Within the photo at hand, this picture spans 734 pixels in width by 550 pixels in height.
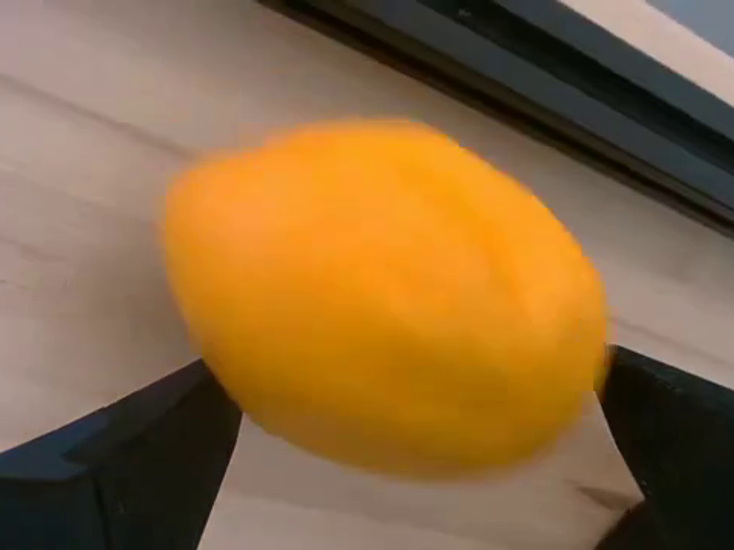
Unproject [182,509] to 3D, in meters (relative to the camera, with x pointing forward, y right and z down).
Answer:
(0.079, -0.029, 0.037)

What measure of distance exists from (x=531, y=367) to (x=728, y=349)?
105 mm

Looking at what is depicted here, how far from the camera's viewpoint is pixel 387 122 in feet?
0.392

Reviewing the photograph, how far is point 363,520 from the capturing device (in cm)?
13.5

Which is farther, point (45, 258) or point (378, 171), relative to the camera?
point (45, 258)

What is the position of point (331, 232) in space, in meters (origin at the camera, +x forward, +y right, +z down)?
(0.084, -0.006, -0.007)

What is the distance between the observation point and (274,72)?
0.113m

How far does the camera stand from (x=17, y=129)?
10.5 cm

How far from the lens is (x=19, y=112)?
0.105 m

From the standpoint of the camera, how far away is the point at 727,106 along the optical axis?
0.379 feet

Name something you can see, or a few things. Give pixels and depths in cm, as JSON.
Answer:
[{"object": "lemon", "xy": [386, 298], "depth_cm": 8.3}]

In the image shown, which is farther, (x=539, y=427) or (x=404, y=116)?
(x=404, y=116)

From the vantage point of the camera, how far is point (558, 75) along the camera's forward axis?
109 mm

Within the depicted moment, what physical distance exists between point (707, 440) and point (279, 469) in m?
0.096

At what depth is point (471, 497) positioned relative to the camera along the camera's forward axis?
140 millimetres

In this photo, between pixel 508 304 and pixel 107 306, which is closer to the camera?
pixel 508 304

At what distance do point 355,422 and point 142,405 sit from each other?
0.111ft

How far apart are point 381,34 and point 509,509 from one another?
132mm
